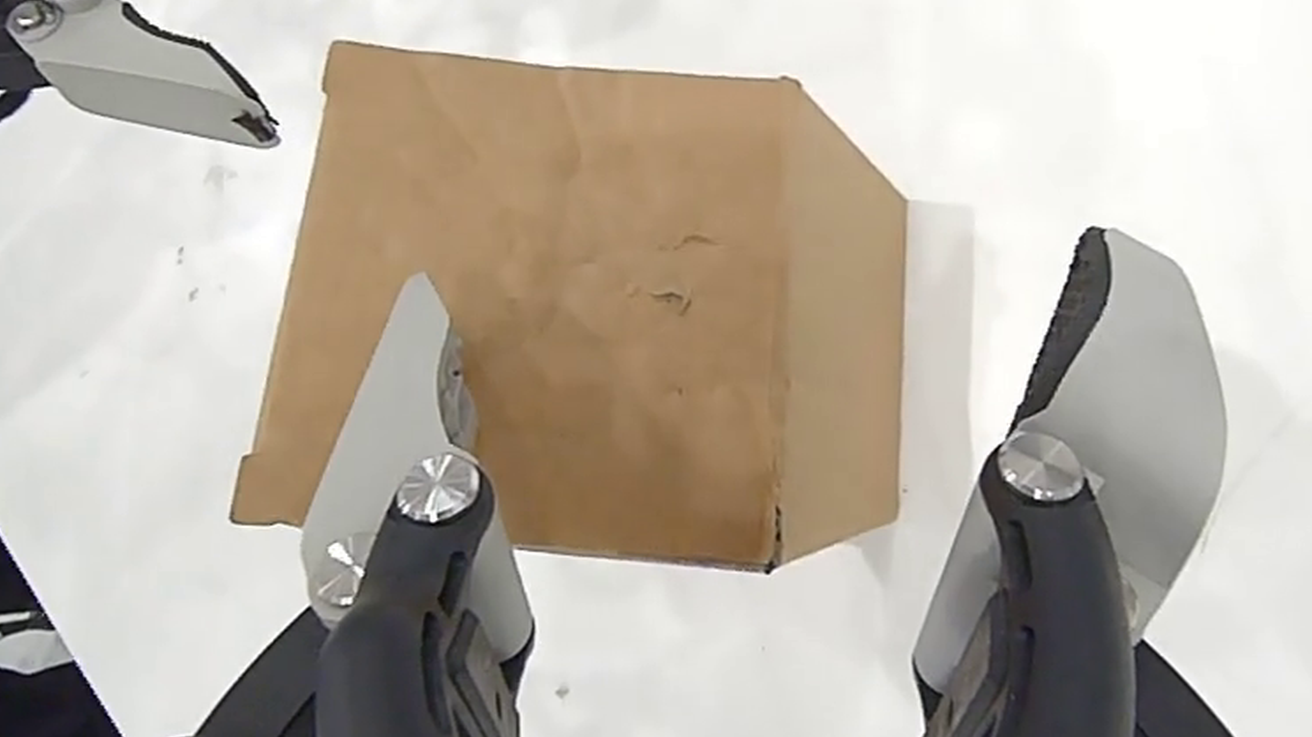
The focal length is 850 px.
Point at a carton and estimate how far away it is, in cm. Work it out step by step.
Position in the image: (595, 242)
Edge pixels: (560, 552), (603, 69)
Size in the image = √((603 - 560)² + (552 - 69)²) = 485 px
Physical size ≈ 7.6 cm
Distance = focal length × physical size / size in the image = 850 × 7.6 / 485 = 13.3 cm
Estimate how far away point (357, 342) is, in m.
0.129
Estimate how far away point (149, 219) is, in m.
0.360
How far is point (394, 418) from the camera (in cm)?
9.8
